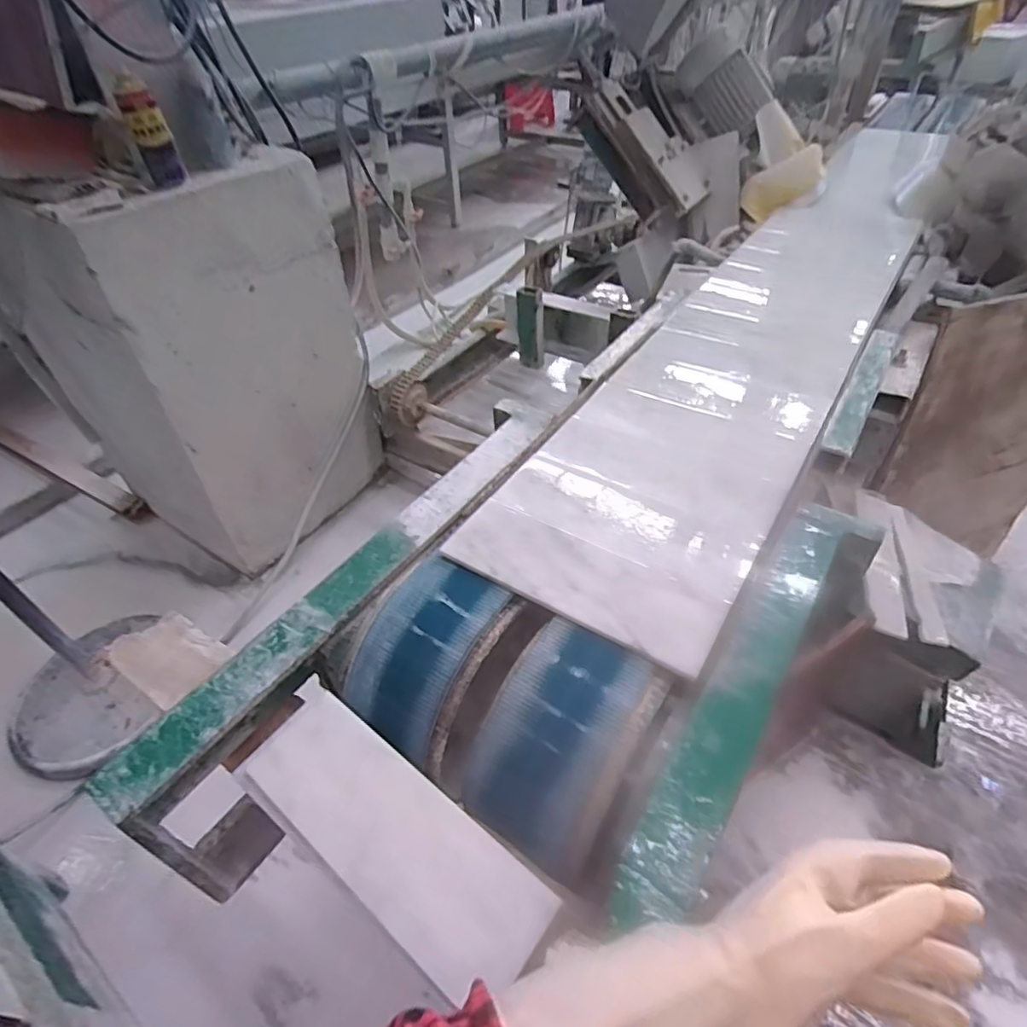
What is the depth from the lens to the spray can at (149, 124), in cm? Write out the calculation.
Edge pixels: (121, 73), (175, 186)
Actual size parallel to the image plane ~ 23.5 cm
Size in the image = sqrt((175 - 121)**2 + (186 - 73)**2) = 125 px
Focal length ~ 590 px
Depth = focal length * actual size / size in the image = 590 * 23.5 / 125 = 110.9 cm
